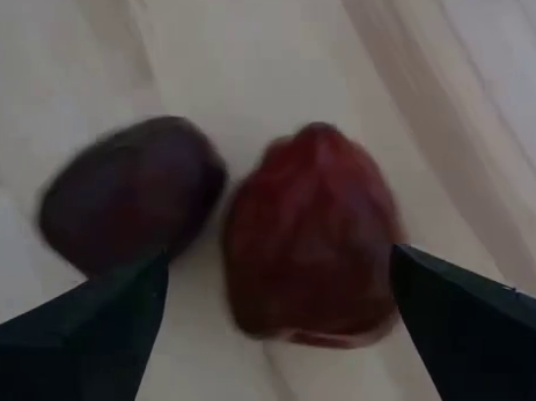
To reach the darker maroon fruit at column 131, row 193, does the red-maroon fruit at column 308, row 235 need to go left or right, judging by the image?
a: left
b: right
a
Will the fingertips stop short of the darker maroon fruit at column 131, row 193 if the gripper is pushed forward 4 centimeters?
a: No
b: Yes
a
